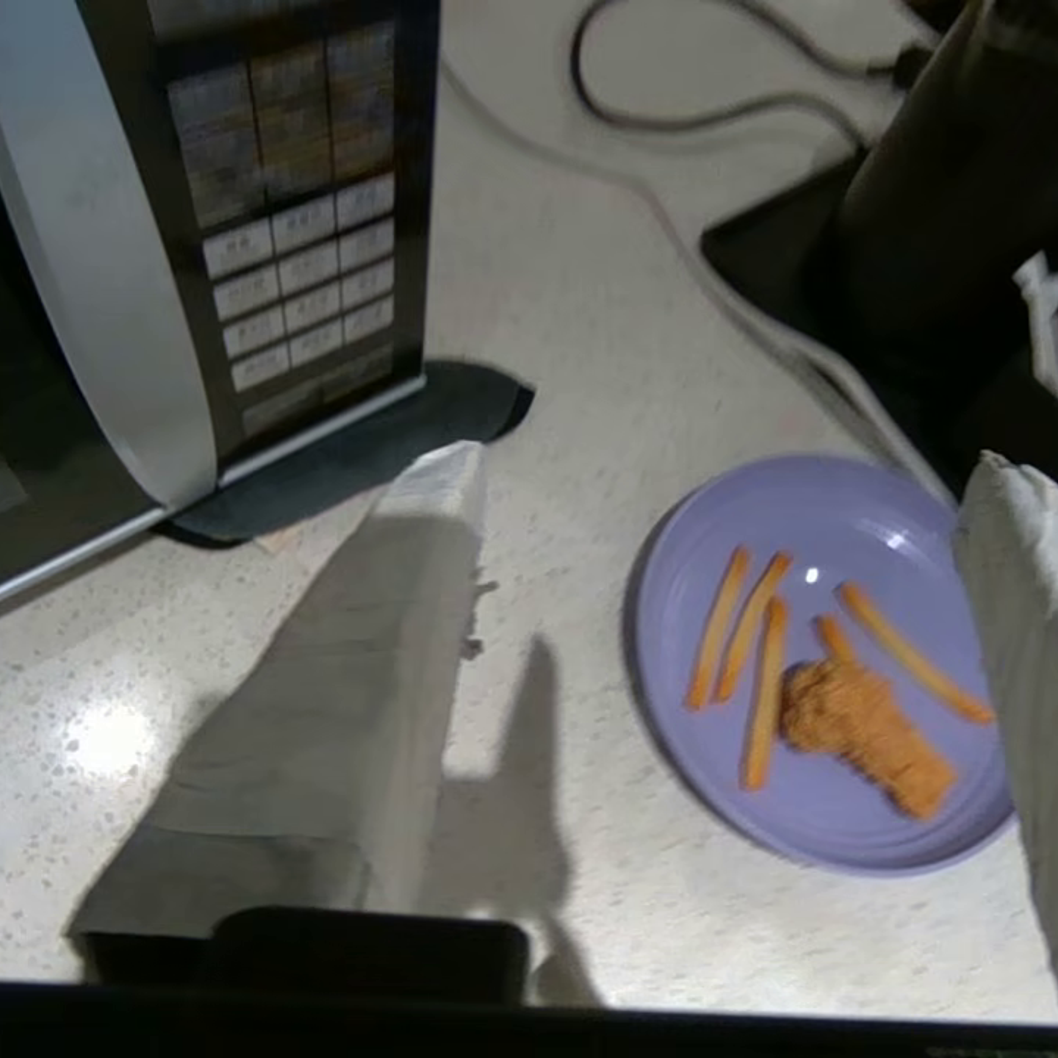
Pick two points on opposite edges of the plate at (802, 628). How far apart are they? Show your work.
Physical span ≈ 17.3 cm
Edge pixels: (769, 459), (850, 871)
Span in the image = √((850 - 769)² + (871 - 459)²) = 420 px
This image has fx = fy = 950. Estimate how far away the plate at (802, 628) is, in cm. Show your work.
Depth = focal length · physical span / span in the image = 950 · 17.3 / 420 = 39.1 cm
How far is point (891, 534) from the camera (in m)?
0.42
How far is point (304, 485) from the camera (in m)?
0.39
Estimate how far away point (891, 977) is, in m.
0.36
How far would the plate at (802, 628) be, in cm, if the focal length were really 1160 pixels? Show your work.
Depth = focal length · physical span / span in the image = 1160 · 17.3 / 420 = 47.8 cm
